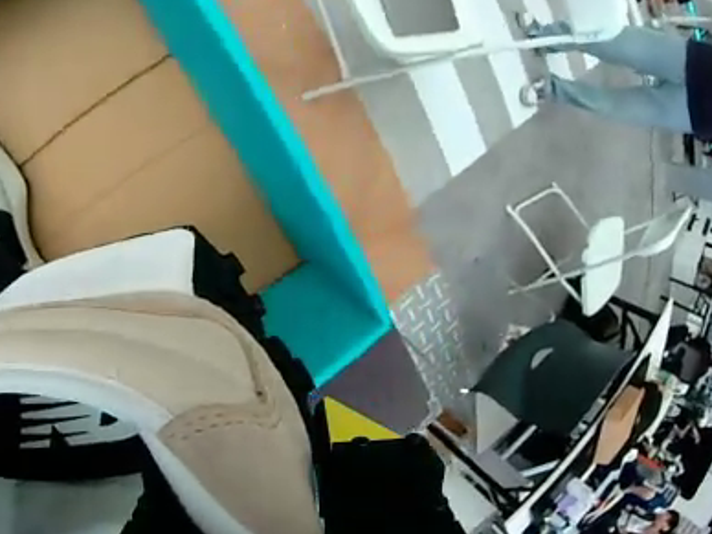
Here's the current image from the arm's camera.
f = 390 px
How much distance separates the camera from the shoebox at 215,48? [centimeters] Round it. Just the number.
16

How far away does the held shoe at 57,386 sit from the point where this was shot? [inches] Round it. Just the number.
2

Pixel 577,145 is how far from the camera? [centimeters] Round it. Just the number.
184

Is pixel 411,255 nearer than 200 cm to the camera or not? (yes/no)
yes

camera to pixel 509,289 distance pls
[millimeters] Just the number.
1795

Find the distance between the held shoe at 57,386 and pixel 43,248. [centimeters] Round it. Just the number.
26

